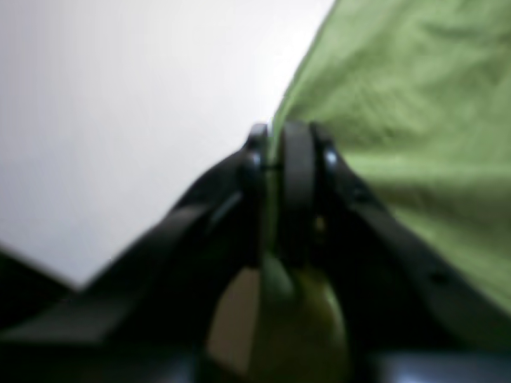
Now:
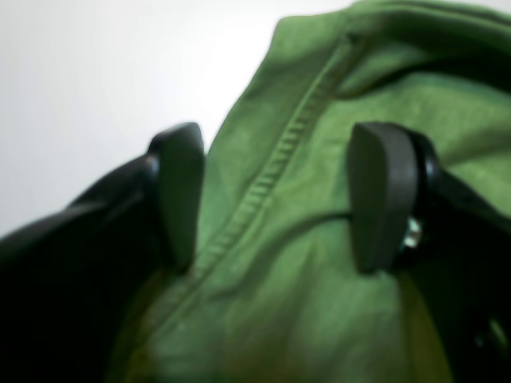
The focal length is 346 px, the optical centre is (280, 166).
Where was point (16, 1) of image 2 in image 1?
out of view
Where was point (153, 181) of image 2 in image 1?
on the gripper
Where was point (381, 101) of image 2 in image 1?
out of view
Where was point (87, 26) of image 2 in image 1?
out of view
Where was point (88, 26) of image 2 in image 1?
out of view
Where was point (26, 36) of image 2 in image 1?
out of view
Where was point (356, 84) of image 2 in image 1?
out of view
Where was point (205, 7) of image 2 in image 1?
out of view
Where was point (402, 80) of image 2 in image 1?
out of view
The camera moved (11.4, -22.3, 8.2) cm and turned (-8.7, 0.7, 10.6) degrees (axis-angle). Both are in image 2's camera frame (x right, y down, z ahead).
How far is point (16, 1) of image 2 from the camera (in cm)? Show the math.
Same point in image 1: out of view, so can't triangulate
Estimated depth: about 12.0 cm
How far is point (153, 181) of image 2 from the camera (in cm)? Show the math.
Same point in image 1: it moves with the camera, so can't triangulate
Estimated depth: about 8.0 cm
